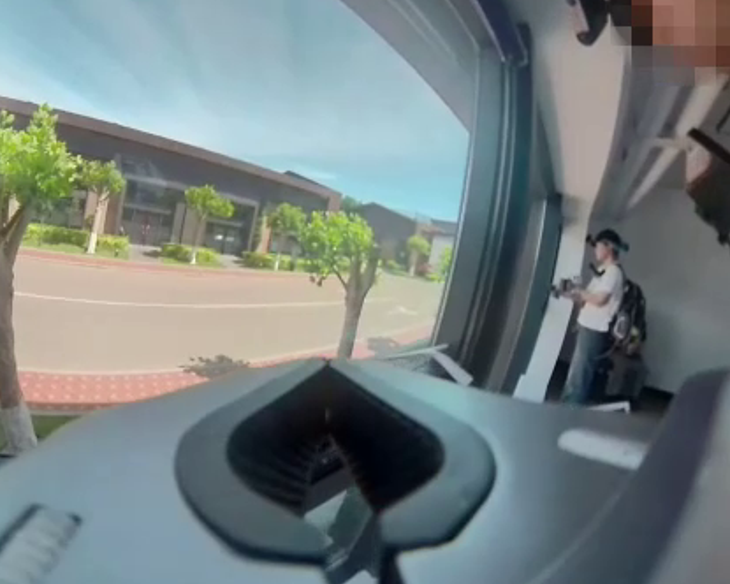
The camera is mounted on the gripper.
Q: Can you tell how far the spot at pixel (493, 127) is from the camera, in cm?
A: 48.5
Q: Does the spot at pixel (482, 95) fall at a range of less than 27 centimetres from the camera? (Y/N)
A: N
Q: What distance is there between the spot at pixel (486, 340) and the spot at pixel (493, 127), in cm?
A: 45.2
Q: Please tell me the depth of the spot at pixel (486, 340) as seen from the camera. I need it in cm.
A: 56.9
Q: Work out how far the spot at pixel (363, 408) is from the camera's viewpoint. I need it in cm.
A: 9.2
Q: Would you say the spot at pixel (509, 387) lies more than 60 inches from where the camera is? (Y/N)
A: Y
